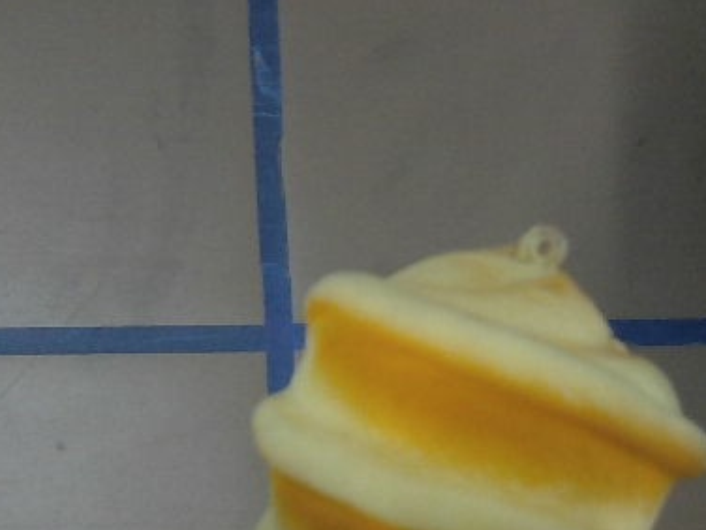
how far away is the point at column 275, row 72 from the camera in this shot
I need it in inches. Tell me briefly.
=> I'd say 11.5 inches.
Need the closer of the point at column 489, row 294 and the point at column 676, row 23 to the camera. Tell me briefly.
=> The point at column 489, row 294.
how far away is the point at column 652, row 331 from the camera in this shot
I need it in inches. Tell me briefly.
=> Roughly 12.2 inches from the viewpoint.
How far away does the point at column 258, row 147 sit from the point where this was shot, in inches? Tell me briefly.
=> 11.7 inches.
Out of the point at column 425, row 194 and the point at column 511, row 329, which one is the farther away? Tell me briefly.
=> Looks like the point at column 425, row 194.
